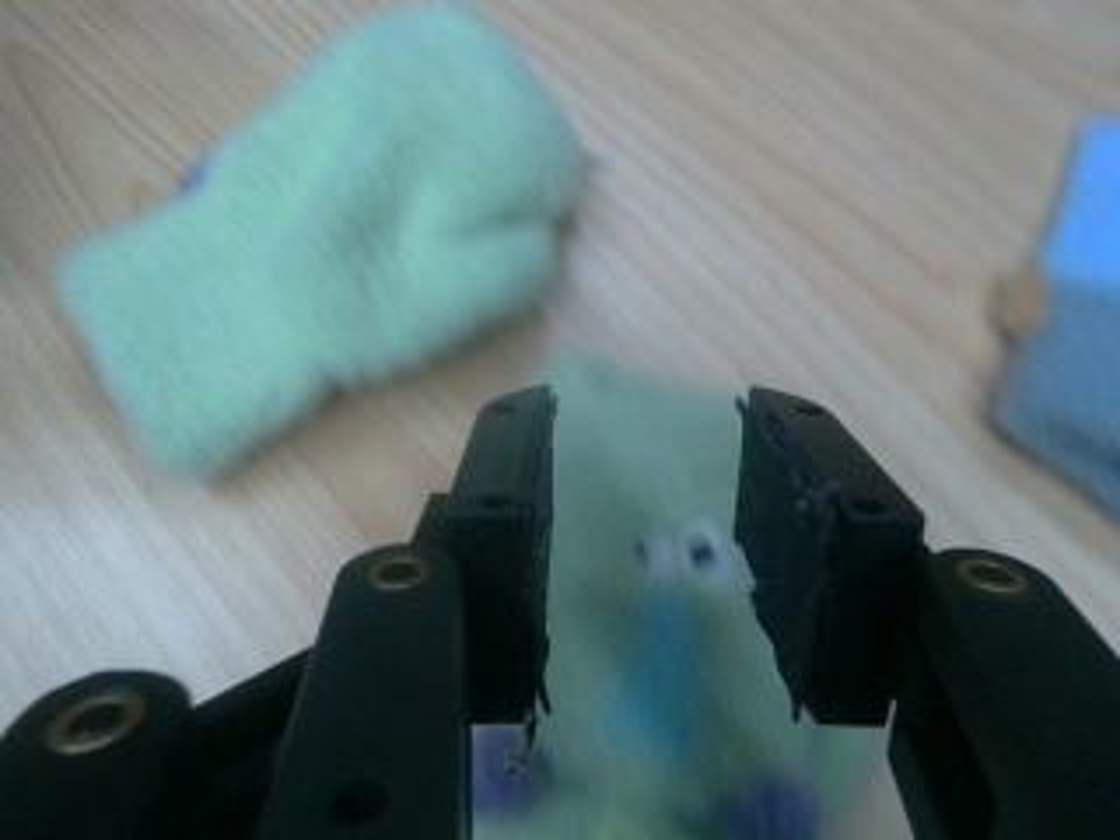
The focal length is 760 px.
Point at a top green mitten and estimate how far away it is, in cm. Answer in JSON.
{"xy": [358, 236], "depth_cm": 15.2}
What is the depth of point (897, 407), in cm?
16.9
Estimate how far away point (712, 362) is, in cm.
17.0
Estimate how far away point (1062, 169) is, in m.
0.20
